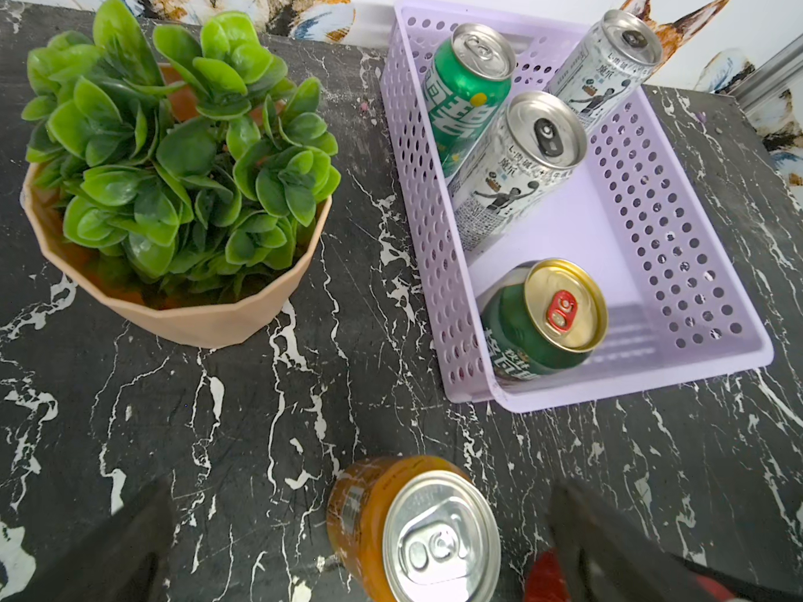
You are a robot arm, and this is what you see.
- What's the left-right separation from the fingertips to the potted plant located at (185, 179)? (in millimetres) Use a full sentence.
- Centering the tool tip on the potted plant located at (185, 179) calls for a sideways translation of 75 millimetres to the left.
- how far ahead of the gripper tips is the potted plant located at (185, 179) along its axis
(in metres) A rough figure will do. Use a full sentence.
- Along the gripper's pointing direction, the potted plant located at (185, 179) lies ahead of the fingertips by 0.10 metres.
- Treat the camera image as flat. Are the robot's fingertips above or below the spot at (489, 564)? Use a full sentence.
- The robot's fingertips appear above the spot at (489, 564) in the camera image.
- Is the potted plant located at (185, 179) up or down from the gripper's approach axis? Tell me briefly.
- Move the gripper up.
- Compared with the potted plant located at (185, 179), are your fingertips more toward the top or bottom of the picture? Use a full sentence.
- The fingertips are closer to the bottom edge than the potted plant located at (185, 179).
